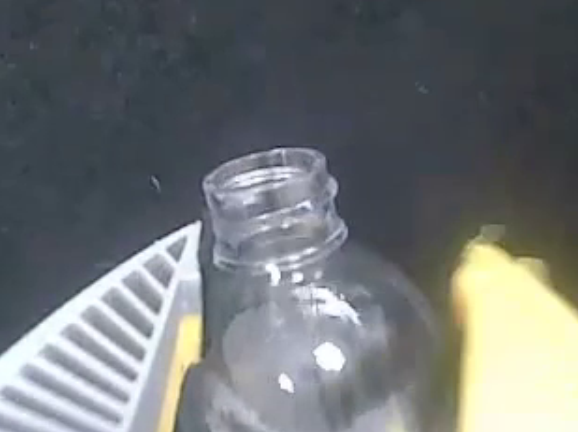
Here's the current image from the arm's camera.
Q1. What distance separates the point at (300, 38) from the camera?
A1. 158 mm.

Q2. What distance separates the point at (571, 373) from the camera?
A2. 101 mm.

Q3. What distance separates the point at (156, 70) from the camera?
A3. 156 mm.

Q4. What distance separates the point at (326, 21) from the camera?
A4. 158 mm.

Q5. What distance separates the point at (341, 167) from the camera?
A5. 163 mm.

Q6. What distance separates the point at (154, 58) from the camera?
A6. 156 mm.

